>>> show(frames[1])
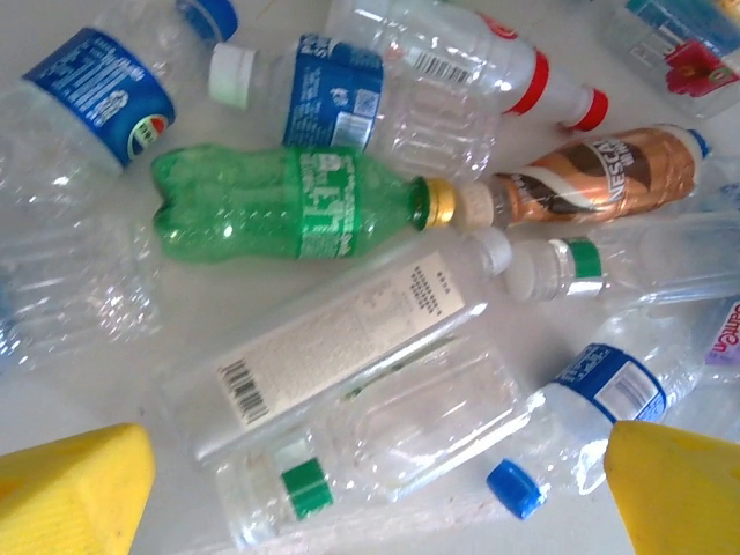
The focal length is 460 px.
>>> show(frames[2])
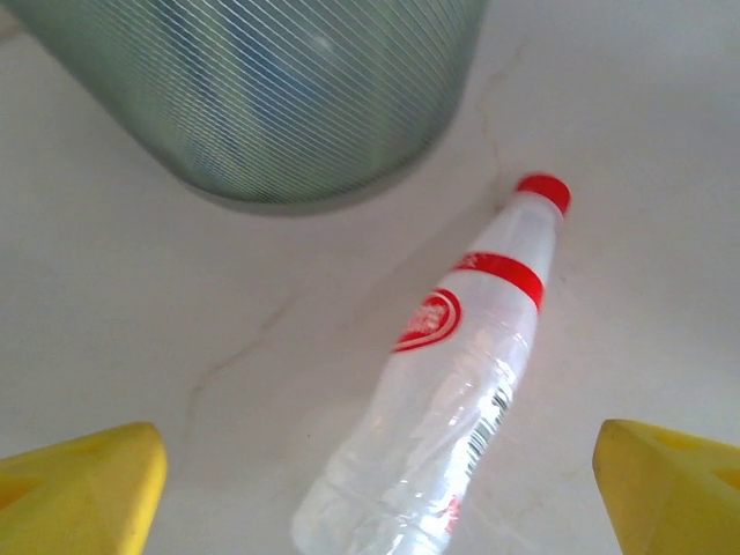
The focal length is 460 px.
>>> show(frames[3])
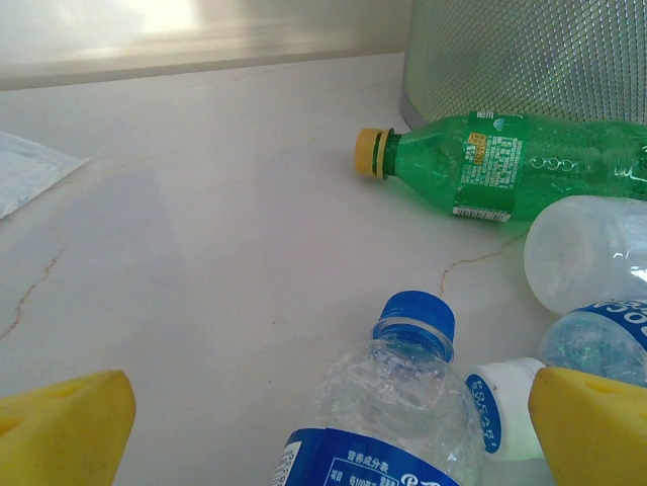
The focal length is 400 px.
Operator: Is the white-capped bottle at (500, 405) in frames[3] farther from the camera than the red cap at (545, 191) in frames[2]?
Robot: Nope
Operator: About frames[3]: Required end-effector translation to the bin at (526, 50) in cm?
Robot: Right by 10.6 cm, up by 7.3 cm, forward by 16.8 cm
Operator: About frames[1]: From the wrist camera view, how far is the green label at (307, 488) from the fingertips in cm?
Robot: Approx. 13.9 cm
